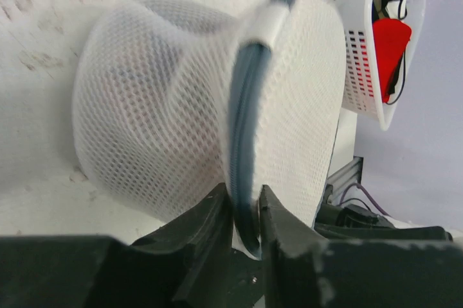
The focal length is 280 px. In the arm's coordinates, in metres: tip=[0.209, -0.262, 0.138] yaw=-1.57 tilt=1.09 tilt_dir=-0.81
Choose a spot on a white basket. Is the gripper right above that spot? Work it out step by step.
White basket: pixel (362, 99)
Going straight down, the gripper lands at: (119, 156)
Gap right in the picture ≈ 0.373 m
Gap up in the picture ≈ 0.042 m
Picture right, in the arm's axes = (cos(yaw), sin(yaw)) = (cos(-1.57), sin(-1.57)) = (0.001, -1.000)
Picture up, in the arm's axes = (-sin(yaw), cos(yaw)) = (1.000, 0.001)
Move = gap right × picture right + gap up × picture up = 0.373 × (0.001, -1.000) + 0.042 × (1.000, 0.001) = (0.042, -0.373) m
Goal = tip + move = (0.209, -0.262) + (0.042, -0.373) = (0.251, -0.635) m
Distance to move = √(0.042² + (-0.373)²) = 0.375 m
Lined up (within 0.02 m)? 0.375 ≥ 0.02, so no
